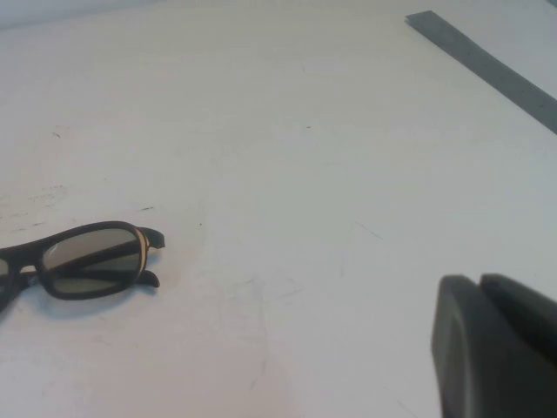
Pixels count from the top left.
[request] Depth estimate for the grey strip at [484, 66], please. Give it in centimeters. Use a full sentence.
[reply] The distance from the camera to the grey strip at [484, 66] is 47cm.
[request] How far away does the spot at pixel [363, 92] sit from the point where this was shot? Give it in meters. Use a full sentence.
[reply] The spot at pixel [363, 92] appears at a camera distance of 0.46m.
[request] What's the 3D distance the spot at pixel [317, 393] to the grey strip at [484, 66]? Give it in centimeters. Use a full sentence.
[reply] A string stretched from the spot at pixel [317, 393] to the grey strip at [484, 66] would measure 35cm.
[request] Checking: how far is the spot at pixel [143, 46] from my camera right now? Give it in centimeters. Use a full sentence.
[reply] Looking through the camera, the spot at pixel [143, 46] is about 58cm away.
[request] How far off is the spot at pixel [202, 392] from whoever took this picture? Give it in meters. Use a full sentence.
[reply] The estimated depth of the spot at pixel [202, 392] from the camera is 0.26m.
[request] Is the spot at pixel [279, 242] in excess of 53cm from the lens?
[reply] No
